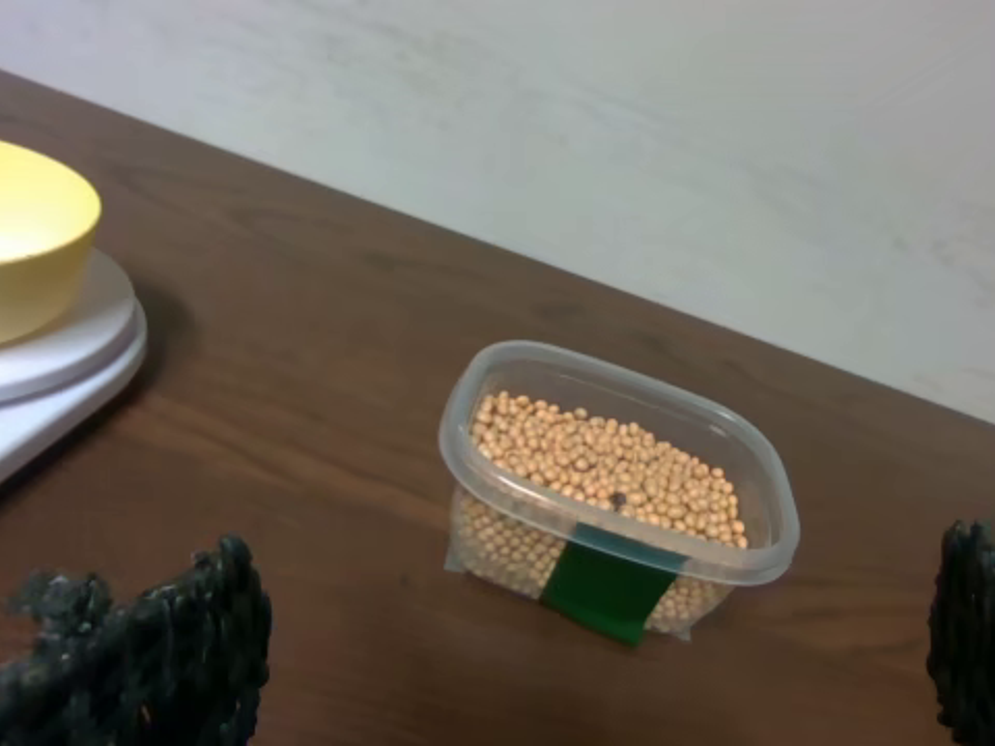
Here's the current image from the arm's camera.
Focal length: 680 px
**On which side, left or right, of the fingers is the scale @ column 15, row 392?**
left

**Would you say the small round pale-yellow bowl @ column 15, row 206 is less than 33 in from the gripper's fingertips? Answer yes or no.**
yes

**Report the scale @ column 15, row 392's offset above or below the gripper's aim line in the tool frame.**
4.4 cm down

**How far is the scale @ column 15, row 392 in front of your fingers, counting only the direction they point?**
roughly 15.8 cm

